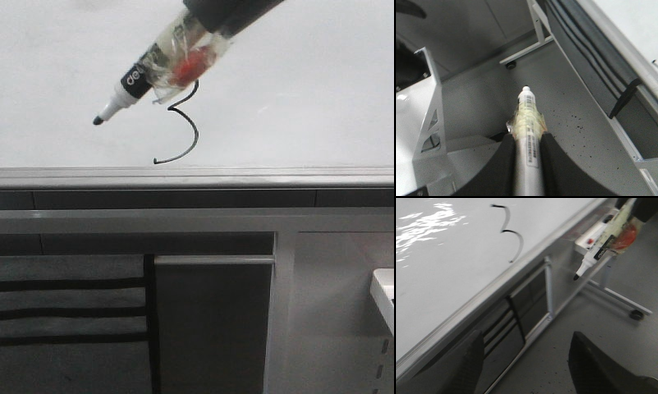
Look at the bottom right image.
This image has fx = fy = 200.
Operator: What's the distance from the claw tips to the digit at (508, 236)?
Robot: 0.265 meters
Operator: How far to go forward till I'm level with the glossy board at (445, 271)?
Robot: 0.192 meters
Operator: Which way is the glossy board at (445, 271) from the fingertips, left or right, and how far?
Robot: left: 0.117 meters
